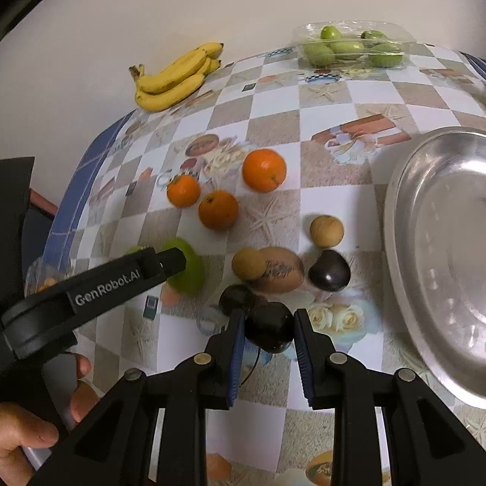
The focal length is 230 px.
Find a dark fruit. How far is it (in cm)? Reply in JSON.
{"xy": [328, 274], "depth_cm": 14.7}
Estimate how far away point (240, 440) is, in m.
0.142
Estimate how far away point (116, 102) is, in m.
0.430
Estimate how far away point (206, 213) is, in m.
0.191
